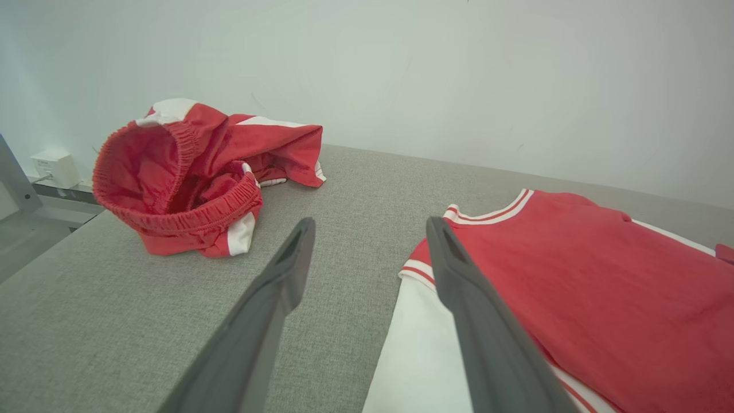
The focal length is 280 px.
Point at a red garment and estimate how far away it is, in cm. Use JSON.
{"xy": [187, 162], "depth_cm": 20.9}
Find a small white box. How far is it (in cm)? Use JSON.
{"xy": [62, 165], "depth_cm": 67.9}
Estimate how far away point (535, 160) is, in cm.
59.1
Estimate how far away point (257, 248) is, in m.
0.24
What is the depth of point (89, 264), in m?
0.22
